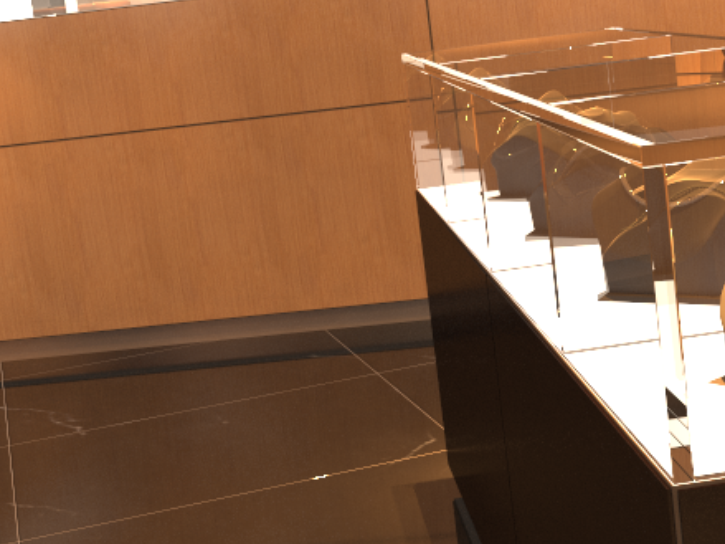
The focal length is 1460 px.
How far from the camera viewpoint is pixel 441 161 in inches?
133

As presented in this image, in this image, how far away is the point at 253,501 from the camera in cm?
427

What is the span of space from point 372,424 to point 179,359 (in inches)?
57.1

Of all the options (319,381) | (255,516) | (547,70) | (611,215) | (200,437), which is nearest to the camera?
(611,215)

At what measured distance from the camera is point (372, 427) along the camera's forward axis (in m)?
4.82

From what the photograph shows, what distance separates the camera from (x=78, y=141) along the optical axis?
615 centimetres

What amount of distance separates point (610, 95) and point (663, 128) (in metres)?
0.47

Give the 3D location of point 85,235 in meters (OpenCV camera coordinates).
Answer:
(-1.17, -0.16, 6.23)

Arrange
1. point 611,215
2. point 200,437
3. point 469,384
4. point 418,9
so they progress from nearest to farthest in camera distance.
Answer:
point 611,215
point 469,384
point 200,437
point 418,9

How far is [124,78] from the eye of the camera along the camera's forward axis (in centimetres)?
607

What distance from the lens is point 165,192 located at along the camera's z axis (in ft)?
20.2

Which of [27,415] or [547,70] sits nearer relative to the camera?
[547,70]

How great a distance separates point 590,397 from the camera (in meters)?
1.97

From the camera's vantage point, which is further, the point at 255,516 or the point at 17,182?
the point at 17,182

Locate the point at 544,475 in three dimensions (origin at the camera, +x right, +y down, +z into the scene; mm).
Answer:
(303, 337, 2457)

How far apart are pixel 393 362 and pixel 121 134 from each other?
155 cm

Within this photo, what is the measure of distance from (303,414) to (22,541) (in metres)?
1.18

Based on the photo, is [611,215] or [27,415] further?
[27,415]

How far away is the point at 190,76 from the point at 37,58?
25.7 inches

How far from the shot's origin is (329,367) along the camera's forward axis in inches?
222

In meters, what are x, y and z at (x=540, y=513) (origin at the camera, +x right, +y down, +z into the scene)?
(0.31, 0.42, 2.55)

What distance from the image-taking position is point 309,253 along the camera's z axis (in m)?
6.14

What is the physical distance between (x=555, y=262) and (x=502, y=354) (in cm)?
66
